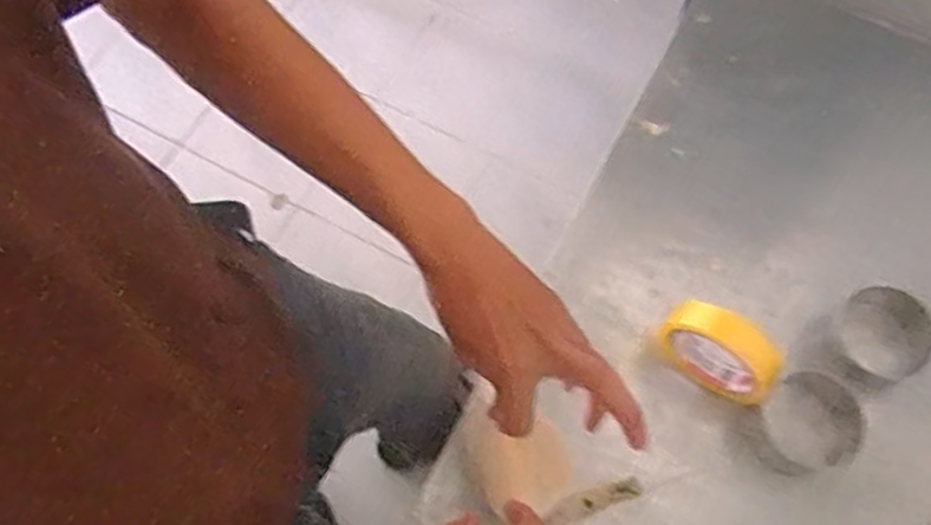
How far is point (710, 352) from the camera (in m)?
0.636
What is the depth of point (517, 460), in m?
0.601
